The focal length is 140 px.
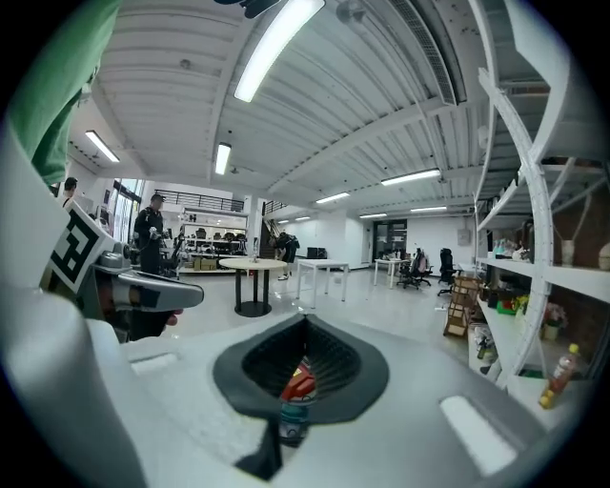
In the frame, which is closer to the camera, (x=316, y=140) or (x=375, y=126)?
(x=375, y=126)

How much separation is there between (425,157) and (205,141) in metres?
4.197

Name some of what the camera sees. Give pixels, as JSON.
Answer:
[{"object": "red vacuum cleaner", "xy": [297, 383]}]

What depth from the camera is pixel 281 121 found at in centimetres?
175.6

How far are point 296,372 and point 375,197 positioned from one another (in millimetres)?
5039

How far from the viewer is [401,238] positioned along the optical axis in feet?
16.838

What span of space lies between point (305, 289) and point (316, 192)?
3040mm

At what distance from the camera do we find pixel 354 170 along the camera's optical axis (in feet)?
10.020

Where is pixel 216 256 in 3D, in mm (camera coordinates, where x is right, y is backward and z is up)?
(-2479, -3490, -383)

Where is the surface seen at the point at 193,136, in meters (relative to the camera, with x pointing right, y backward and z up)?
(-2.035, -1.785, 1.890)

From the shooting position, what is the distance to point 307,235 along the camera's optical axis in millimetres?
6043

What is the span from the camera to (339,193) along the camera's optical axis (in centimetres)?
364.3

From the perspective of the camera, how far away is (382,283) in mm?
3977

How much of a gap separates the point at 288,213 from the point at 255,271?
364.6 centimetres

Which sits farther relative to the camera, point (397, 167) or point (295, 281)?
point (295, 281)

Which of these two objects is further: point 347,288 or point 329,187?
point 329,187

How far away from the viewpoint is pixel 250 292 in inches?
105.80

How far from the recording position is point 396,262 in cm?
347.8
